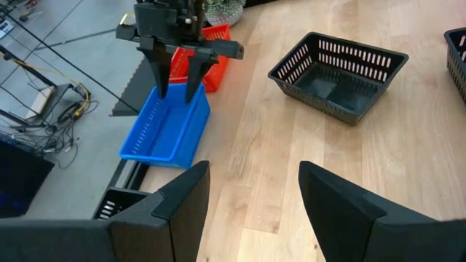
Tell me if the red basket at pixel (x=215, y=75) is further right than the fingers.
No

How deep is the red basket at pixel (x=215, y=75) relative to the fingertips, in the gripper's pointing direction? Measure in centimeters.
Looks like 37.8 cm.

